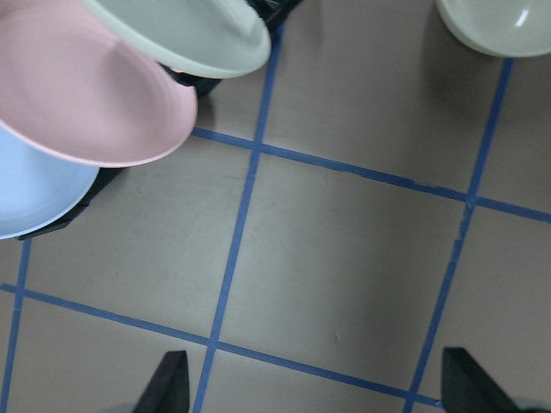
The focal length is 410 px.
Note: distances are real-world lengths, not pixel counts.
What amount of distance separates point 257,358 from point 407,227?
235 millimetres

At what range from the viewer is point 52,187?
45.3 centimetres

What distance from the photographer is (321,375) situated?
0.492 meters

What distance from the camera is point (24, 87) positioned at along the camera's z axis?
0.385m

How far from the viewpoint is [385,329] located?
47.8 cm

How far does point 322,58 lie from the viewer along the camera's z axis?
44.2 cm

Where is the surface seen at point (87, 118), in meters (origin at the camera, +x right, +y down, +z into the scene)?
(-0.183, -0.086, 0.404)

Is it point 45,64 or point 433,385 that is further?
point 433,385

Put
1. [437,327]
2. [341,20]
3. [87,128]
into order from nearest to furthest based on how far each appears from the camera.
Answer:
[87,128] → [341,20] → [437,327]

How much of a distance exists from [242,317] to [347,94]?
0.925ft

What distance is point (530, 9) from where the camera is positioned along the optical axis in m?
0.415

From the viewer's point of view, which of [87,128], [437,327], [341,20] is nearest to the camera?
[87,128]

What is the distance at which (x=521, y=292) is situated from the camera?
18.06 inches

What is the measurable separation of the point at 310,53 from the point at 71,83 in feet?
0.799

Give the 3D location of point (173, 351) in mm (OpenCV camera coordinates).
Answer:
(-126, 180, 515)

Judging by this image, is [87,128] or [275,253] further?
[275,253]

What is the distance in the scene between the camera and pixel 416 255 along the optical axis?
18.21 inches

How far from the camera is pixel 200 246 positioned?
1.579ft

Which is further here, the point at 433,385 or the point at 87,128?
the point at 433,385

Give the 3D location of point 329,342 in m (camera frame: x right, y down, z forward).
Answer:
(0.064, 0.161, 0.485)

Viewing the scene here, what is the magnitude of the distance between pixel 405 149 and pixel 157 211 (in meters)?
0.288

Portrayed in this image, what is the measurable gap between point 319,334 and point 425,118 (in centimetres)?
27.2

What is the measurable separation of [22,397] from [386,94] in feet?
1.891
